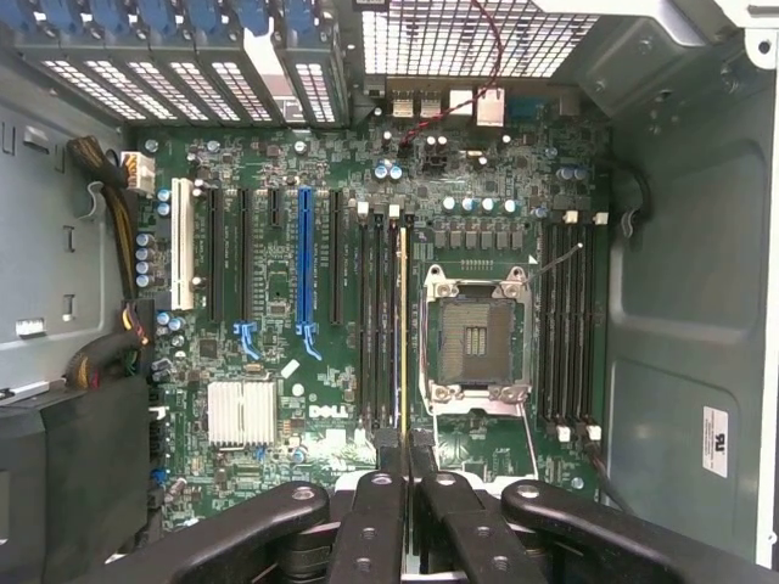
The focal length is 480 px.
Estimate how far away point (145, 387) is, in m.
0.30
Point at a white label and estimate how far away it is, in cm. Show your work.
Position in the image: (715, 419)
Opposite edges: (715, 409), (715, 472)
Apparent span = 472 - 409 = 63 px
Real span ≈ 3.0 cm
Distance from the camera = focal length · real span / apparent span = 480 · 3.0 / 63 = 22.9 cm
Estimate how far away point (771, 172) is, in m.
0.18
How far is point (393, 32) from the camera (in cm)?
23.7
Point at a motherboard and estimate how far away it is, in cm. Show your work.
Position in the image: (356, 282)
Opposite edges: (157, 328), (605, 295)
Apparent span = √((605 - 157)² + (328 - 295)²) = 449 px
Real span ≈ 30.5 cm
Distance from the camera = focal length · real span / apparent span = 480 · 30.5 / 449 = 32.6 cm
